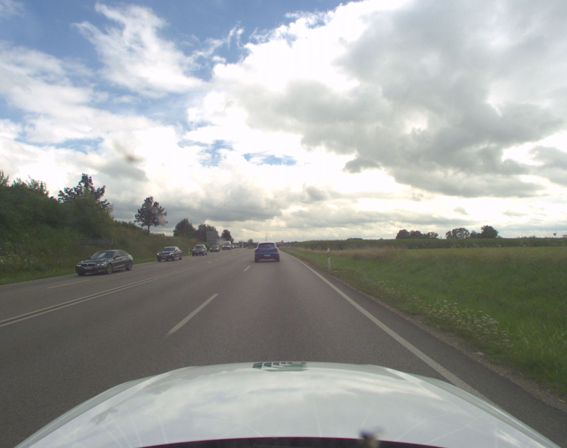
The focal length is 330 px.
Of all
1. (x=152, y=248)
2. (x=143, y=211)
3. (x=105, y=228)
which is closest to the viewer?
(x=105, y=228)

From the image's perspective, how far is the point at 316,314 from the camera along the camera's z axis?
21.3 feet

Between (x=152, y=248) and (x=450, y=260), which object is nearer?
(x=450, y=260)

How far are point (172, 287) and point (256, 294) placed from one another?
3851 millimetres

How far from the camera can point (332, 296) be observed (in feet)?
28.0

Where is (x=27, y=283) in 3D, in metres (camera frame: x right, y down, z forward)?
(-12.21, 2.83, 15.31)

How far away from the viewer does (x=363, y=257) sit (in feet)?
70.4

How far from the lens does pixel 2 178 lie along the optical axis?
36816 mm

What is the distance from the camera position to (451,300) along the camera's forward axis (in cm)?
778

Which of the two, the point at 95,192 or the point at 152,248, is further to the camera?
the point at 152,248

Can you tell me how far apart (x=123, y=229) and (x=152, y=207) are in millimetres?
8502

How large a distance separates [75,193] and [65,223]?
5.34 meters

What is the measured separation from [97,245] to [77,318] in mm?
25447

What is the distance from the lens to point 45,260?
23715mm

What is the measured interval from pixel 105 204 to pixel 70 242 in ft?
27.7

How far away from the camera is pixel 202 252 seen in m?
50.2

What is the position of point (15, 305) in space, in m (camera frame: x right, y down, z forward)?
(-7.59, 2.27, 9.06)

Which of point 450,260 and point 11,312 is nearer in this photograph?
point 11,312

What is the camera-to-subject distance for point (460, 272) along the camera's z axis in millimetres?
10091

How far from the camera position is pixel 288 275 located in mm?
14227

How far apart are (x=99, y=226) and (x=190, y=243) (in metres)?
44.5

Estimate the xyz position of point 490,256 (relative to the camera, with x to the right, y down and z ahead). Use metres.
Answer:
(5.92, 0.94, 9.61)

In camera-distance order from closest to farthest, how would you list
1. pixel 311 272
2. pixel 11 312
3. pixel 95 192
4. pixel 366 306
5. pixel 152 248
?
pixel 366 306 < pixel 11 312 < pixel 311 272 < pixel 95 192 < pixel 152 248
